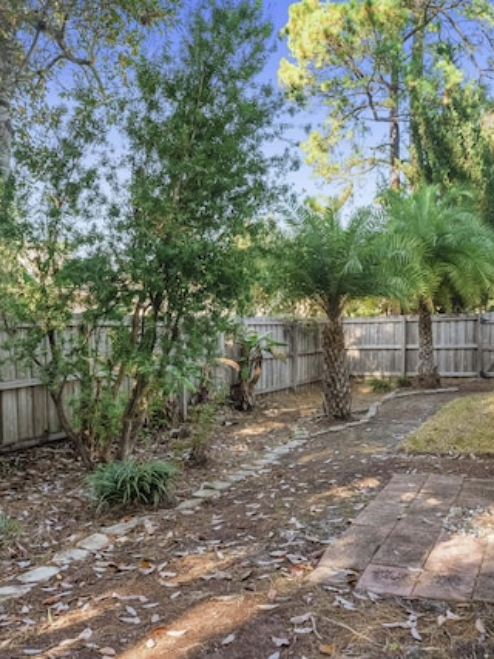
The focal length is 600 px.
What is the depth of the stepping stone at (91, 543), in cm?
410.9
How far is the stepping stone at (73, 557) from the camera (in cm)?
385.7
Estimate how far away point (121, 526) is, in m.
4.42
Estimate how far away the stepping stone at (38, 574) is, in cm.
356.4
